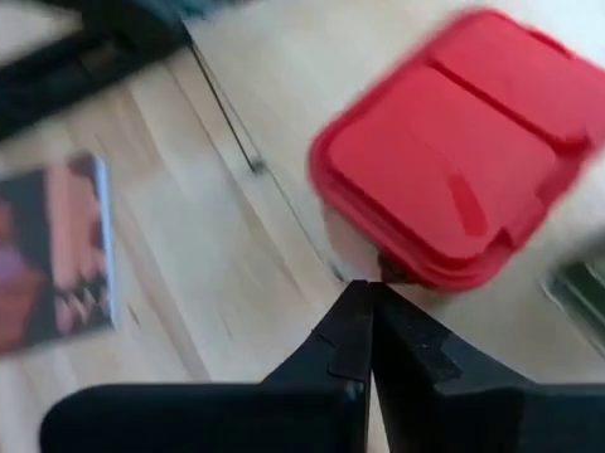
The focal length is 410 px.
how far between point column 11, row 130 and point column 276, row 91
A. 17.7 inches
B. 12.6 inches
B. 12.6 inches
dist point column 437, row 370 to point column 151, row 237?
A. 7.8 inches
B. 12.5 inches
B. 12.5 inches
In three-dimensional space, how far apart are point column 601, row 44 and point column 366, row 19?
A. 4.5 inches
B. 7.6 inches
A. 4.5 inches
